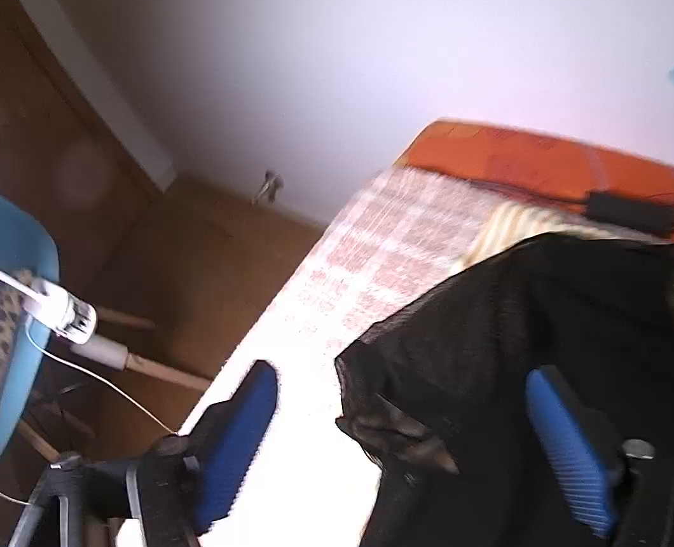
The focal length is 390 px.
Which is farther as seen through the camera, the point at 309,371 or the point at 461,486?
the point at 309,371

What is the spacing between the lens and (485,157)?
0.315m

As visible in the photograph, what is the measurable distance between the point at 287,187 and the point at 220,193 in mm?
474

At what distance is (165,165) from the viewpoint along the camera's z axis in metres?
1.361

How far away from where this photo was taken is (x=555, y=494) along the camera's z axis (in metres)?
0.142

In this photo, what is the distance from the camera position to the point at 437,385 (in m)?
0.196

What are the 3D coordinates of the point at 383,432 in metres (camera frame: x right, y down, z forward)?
(0.023, 0.086, 0.201)

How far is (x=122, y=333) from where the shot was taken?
3.120 ft

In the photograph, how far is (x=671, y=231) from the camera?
0.619ft

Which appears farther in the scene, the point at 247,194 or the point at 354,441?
the point at 247,194

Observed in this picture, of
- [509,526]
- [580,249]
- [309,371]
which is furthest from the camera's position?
[309,371]

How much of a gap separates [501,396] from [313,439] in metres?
0.116

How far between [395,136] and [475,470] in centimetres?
39.1

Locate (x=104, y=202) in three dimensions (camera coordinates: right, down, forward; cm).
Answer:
(-84.5, -24.3, 122.3)

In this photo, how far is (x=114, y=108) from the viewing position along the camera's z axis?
3.732 ft

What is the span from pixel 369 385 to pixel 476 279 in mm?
88

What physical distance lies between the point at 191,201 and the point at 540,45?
3.997 feet

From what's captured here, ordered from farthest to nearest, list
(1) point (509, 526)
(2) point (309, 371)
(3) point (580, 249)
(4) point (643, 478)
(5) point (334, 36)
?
(5) point (334, 36), (2) point (309, 371), (3) point (580, 249), (1) point (509, 526), (4) point (643, 478)

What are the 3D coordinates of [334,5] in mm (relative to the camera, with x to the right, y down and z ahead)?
(-12, -266, 328)

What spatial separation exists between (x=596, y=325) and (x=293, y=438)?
0.630ft

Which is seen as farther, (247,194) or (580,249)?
(247,194)

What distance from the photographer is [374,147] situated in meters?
0.499

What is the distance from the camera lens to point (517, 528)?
0.140m
